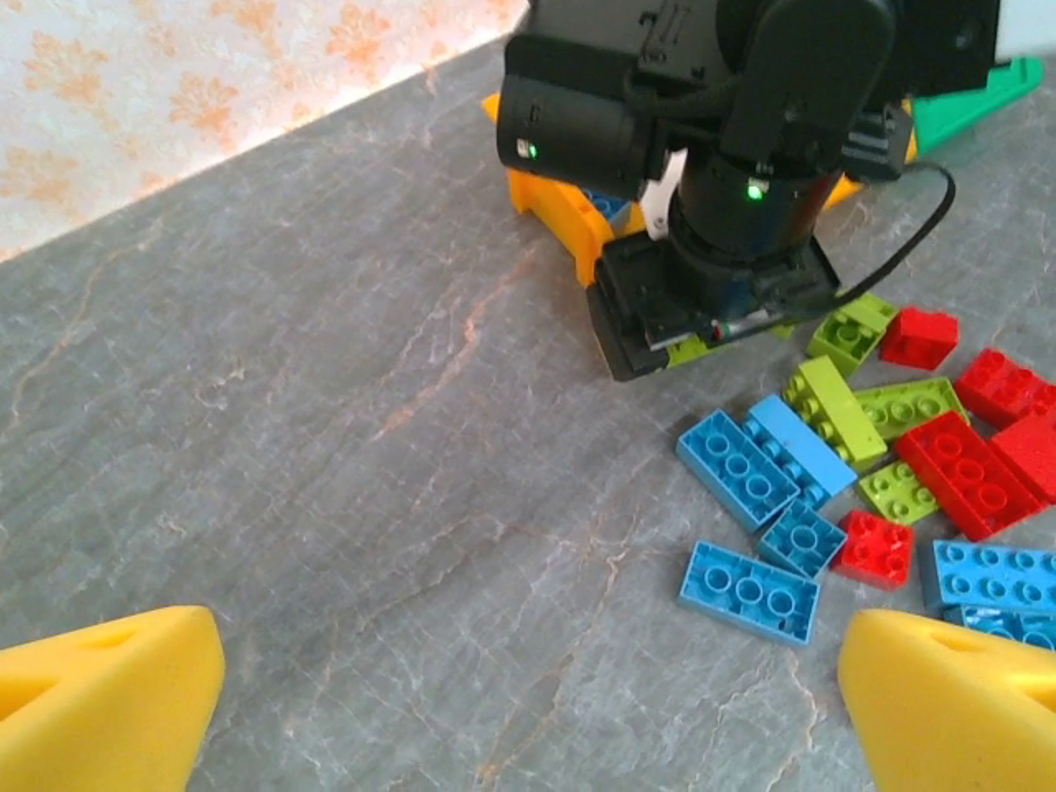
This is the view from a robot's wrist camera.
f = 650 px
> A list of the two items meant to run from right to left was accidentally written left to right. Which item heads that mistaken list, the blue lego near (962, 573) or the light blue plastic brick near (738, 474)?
The light blue plastic brick
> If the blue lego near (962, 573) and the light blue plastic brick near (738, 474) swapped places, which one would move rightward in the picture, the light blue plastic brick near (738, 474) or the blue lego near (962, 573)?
The light blue plastic brick
